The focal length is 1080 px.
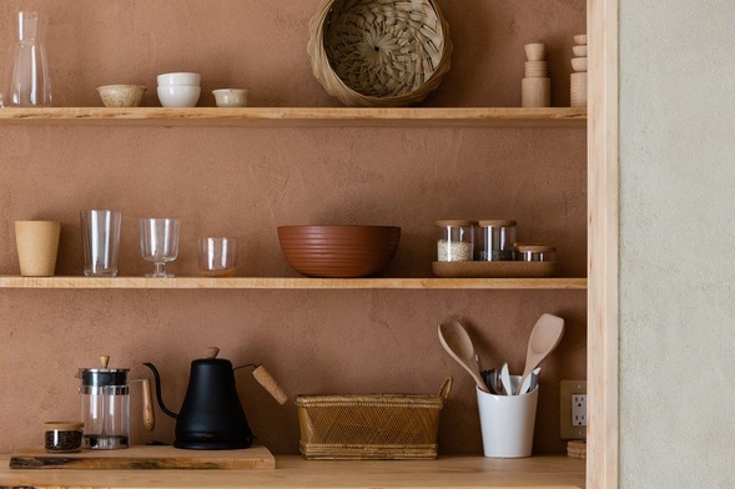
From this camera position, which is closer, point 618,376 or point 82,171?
point 618,376

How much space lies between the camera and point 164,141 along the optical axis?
2706mm

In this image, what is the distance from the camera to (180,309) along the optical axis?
8.85 feet

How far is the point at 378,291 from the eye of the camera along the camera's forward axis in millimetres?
2745

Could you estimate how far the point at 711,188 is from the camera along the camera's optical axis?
2.04 metres

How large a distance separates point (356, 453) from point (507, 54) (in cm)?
108

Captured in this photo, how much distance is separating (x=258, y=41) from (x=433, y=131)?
50 centimetres

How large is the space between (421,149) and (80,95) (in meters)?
0.87

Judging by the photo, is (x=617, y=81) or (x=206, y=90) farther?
(x=206, y=90)

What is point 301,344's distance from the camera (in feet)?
8.92

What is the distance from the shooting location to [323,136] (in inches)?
107

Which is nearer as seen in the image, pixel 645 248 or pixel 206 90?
pixel 645 248

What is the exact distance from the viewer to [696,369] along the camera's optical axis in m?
2.02

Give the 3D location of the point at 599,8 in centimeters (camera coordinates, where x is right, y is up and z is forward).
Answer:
(44, 45, 205)

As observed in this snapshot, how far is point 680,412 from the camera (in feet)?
6.62

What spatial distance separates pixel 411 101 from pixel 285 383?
77 centimetres

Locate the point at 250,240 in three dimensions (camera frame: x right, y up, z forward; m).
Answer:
(-0.30, 0.01, 2.71)

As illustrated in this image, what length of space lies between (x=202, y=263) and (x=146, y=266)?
0.68 feet

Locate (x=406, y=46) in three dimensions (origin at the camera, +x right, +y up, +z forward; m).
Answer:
(0.10, 0.50, 2.69)

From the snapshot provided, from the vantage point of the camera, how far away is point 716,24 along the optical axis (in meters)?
2.06

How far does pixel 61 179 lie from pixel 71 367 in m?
0.47
